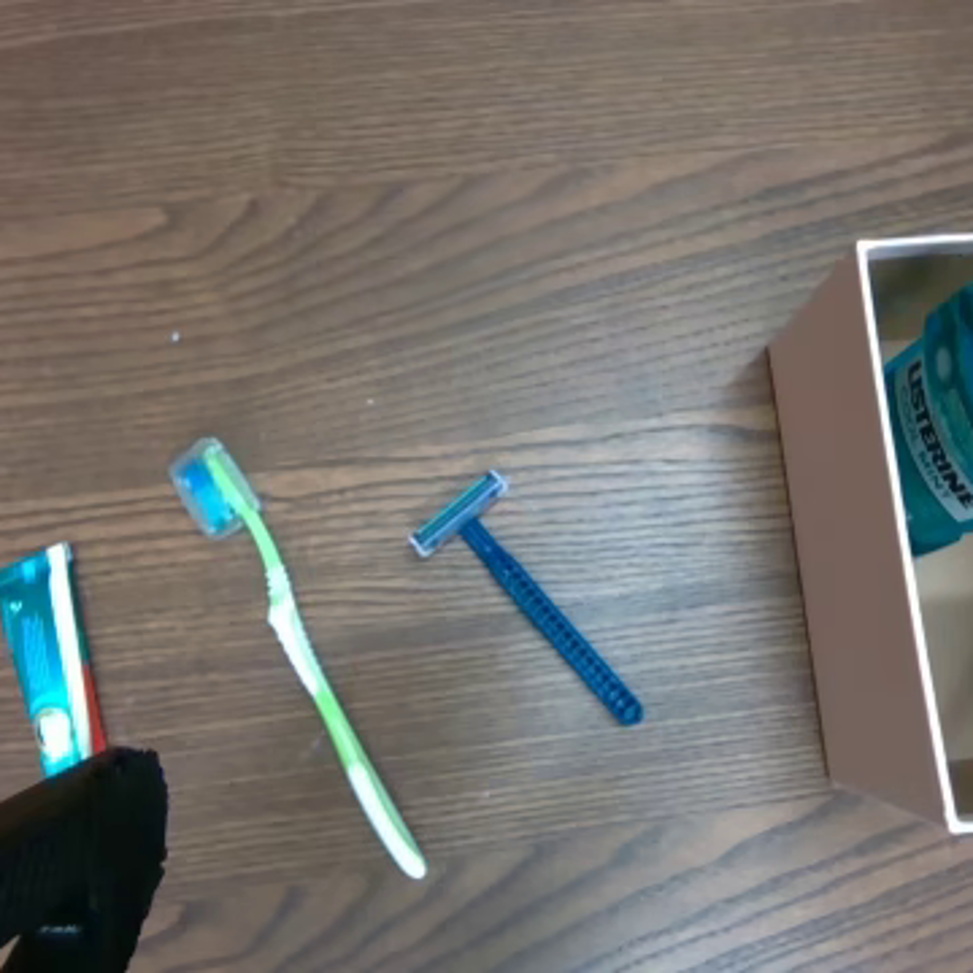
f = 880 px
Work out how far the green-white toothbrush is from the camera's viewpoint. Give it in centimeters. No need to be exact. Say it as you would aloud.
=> Thirty-five centimetres.
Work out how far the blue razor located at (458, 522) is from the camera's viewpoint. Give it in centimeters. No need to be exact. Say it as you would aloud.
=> Thirty-five centimetres.
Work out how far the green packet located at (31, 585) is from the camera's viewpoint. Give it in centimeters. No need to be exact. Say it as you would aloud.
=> Thirty-four centimetres.
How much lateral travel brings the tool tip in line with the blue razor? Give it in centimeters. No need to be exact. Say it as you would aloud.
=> Left by five centimetres.
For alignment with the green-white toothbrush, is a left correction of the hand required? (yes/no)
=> Yes.
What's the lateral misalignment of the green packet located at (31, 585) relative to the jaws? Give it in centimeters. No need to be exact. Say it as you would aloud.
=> Left by twenty-one centimetres.
